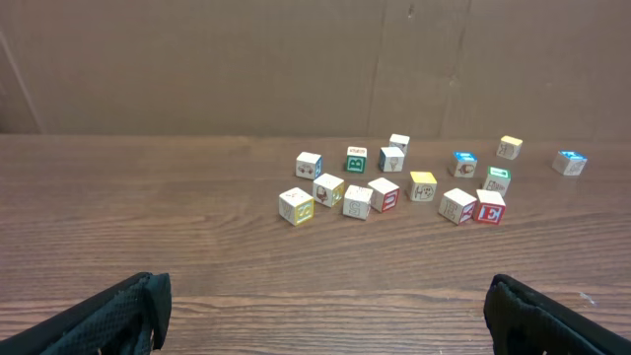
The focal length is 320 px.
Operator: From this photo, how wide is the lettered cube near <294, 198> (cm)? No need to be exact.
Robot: Somewhere near 4 centimetres.
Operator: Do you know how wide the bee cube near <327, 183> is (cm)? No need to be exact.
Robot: Close to 4 centimetres.
